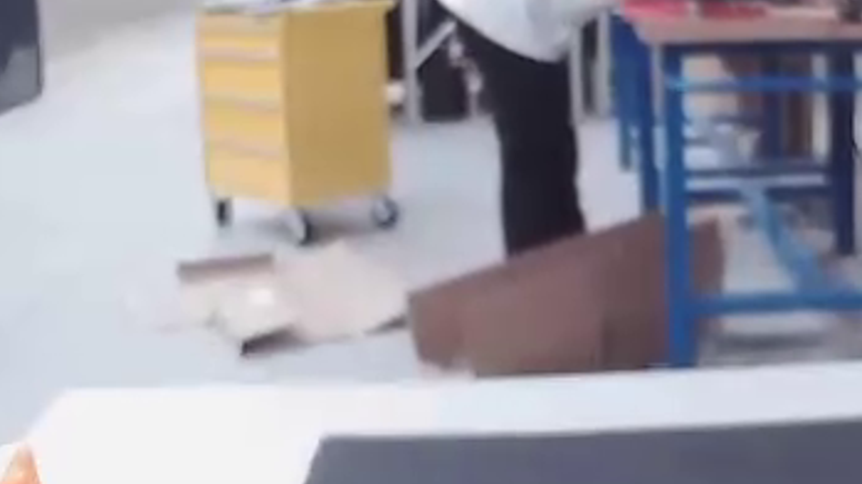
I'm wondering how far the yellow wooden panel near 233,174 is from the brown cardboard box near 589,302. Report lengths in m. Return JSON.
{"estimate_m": 1.893}
